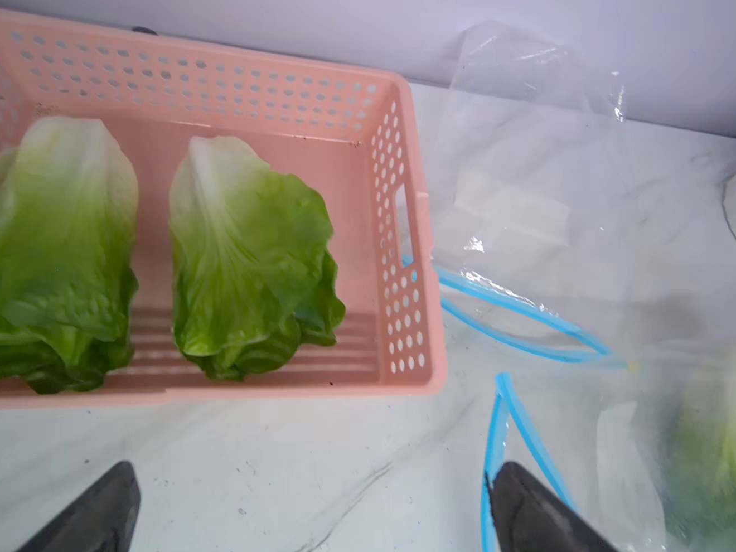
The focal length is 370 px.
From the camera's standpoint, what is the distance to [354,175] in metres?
0.386

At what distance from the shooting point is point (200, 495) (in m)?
0.261

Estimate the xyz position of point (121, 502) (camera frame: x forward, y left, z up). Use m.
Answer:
(0.082, 0.058, -0.049)

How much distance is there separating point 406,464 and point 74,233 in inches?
11.26

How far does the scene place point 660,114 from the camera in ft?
1.944

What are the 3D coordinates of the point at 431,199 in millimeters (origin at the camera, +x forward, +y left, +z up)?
(411, -64, 76)

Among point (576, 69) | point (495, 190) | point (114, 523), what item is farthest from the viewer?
point (576, 69)

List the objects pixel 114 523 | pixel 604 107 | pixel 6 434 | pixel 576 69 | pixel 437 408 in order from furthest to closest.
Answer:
pixel 604 107 → pixel 576 69 → pixel 437 408 → pixel 6 434 → pixel 114 523

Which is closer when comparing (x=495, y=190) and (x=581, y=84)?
(x=495, y=190)

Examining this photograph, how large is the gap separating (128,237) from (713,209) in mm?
698

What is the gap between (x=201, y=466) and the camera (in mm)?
266

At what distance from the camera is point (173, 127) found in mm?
335

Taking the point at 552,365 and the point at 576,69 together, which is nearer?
the point at 552,365

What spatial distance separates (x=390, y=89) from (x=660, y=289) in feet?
1.260

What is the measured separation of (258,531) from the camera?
0.267 m

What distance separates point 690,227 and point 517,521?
586mm

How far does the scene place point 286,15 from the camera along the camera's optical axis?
386mm

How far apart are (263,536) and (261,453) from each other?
0.052 meters

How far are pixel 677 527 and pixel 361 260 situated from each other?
369 mm

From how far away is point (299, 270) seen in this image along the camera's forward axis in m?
0.223

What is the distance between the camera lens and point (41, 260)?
0.586 feet

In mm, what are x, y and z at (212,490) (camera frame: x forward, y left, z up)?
(264, 115, -147)

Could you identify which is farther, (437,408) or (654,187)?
(654,187)
